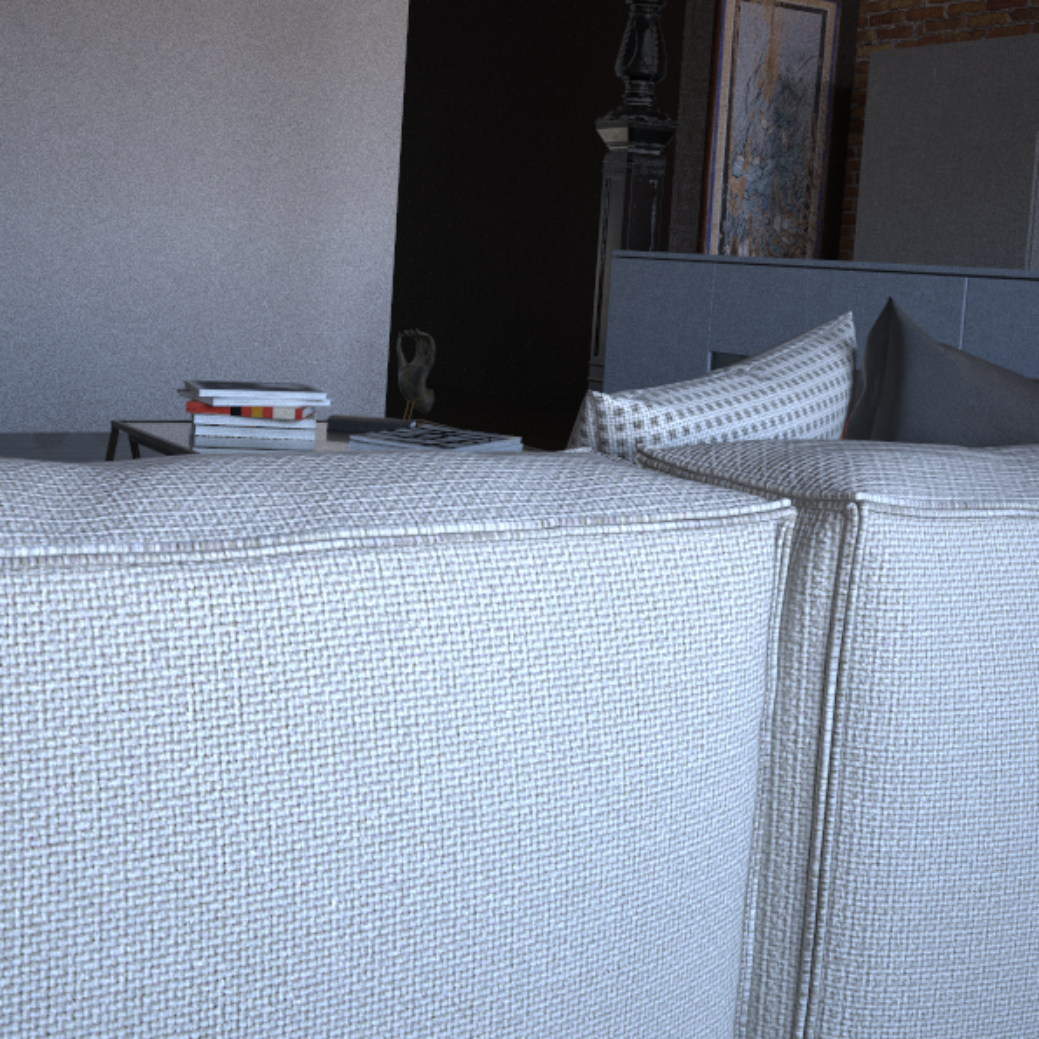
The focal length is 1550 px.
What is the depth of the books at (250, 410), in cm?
321.0
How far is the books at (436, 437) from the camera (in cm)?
306.9
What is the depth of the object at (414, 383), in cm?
349.7
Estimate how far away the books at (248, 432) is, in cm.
323.8
